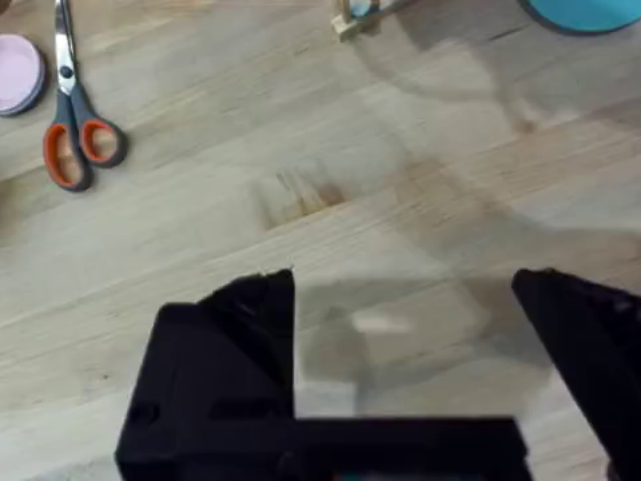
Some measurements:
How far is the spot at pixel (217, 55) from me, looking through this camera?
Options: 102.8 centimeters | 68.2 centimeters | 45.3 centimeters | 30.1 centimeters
45.3 centimeters
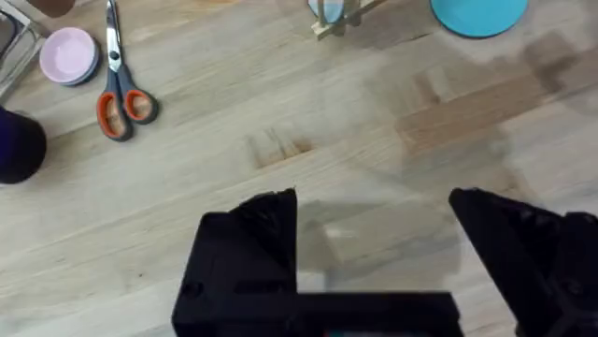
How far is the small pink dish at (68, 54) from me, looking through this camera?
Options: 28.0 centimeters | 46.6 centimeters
46.6 centimeters
